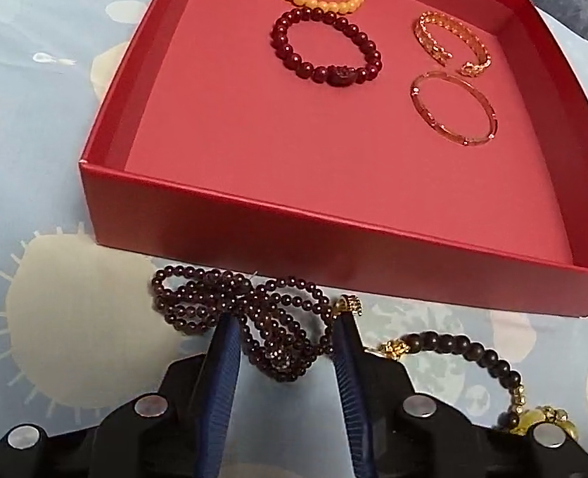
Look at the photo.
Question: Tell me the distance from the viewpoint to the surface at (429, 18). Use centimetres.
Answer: 27 cm

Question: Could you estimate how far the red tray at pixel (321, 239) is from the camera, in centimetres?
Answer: 12 cm

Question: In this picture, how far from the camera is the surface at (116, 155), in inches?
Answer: 5 in

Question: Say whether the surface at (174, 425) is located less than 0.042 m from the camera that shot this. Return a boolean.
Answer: false

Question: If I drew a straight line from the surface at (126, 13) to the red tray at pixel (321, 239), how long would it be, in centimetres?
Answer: 16 cm

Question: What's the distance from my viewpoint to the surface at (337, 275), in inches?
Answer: 6 in

